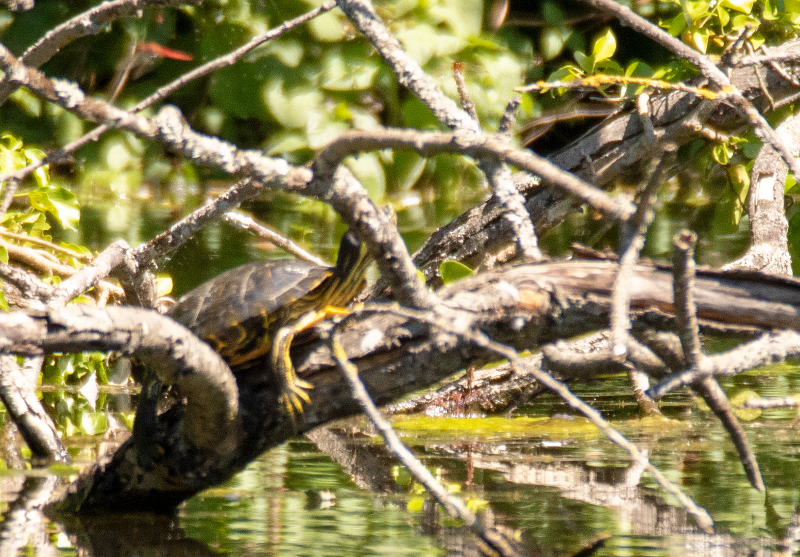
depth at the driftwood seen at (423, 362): 1.5 m
